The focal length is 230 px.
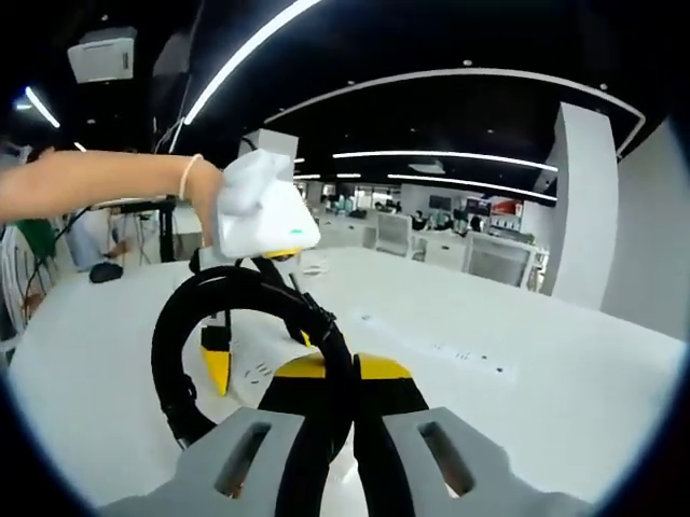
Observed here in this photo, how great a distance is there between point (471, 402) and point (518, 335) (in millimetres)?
241

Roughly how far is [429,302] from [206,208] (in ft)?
1.511

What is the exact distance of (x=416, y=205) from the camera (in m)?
5.038

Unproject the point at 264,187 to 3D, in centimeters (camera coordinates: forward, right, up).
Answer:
(13.8, -5.2, 4.5)

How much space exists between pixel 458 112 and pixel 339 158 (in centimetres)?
312.9

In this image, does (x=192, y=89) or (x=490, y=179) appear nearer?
(x=192, y=89)

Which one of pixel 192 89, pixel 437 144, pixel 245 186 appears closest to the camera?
pixel 245 186

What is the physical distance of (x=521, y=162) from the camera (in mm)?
3193

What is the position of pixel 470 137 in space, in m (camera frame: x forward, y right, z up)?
(3.190, 2.248, 2.141)

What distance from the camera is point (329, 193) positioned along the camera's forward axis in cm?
523.2

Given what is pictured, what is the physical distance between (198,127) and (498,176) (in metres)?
6.918

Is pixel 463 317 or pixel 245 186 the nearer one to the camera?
pixel 245 186

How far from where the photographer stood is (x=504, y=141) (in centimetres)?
285.1

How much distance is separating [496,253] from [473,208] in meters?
3.851

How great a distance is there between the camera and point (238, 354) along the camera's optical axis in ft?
0.683

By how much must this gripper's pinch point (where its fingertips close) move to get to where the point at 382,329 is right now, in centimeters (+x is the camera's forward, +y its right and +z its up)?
(21.9, 4.9, -5.9)

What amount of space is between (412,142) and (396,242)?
3.022 metres

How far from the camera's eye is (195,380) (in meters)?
0.173

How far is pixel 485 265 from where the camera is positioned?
1233mm

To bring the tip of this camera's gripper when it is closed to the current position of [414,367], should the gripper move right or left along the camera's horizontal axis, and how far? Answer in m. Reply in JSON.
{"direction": "right", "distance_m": 0.077}

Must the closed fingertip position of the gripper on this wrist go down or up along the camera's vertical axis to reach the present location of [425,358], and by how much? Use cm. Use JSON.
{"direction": "down", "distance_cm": 8.2}

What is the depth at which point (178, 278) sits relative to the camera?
410 millimetres

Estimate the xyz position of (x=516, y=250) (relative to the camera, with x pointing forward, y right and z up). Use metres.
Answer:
(1.080, 1.036, 0.041)

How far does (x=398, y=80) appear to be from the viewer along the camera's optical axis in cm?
208.4

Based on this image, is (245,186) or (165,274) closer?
(245,186)

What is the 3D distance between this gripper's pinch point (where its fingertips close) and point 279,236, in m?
0.089

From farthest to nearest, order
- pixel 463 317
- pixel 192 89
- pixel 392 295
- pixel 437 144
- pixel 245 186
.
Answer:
1. pixel 437 144
2. pixel 192 89
3. pixel 392 295
4. pixel 463 317
5. pixel 245 186
